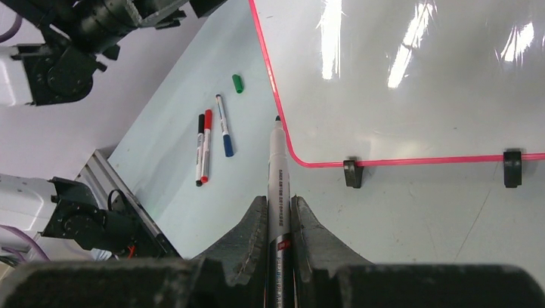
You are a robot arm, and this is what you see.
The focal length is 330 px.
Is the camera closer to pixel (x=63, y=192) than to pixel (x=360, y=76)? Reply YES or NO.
NO.
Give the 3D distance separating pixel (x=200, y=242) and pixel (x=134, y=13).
31.1 centimeters.
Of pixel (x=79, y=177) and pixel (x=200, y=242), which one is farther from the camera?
Pixel (x=79, y=177).
